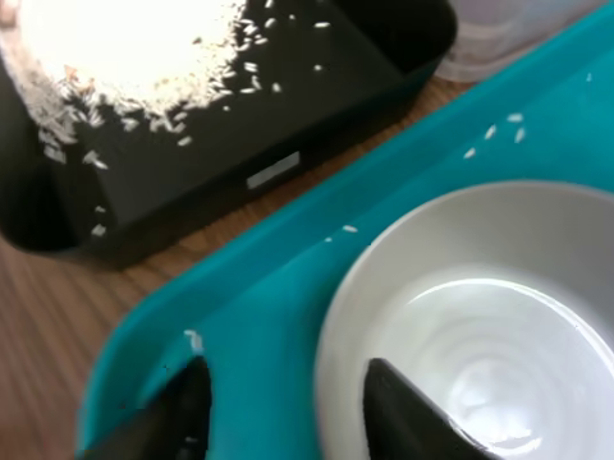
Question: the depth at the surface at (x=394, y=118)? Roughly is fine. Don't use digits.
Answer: eighteen centimetres

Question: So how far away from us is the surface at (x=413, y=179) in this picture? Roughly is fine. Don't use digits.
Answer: eighteen centimetres

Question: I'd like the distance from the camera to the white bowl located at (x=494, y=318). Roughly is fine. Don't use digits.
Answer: fifteen centimetres

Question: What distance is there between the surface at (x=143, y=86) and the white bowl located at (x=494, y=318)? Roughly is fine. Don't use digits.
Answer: nineteen centimetres

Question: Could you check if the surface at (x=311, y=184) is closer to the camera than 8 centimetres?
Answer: no

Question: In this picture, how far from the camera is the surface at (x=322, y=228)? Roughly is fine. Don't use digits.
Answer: seventeen centimetres

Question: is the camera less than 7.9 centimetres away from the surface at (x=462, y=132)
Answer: no

